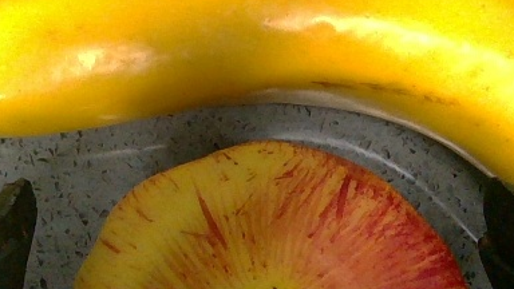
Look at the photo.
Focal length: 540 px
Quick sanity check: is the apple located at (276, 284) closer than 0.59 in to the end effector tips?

no

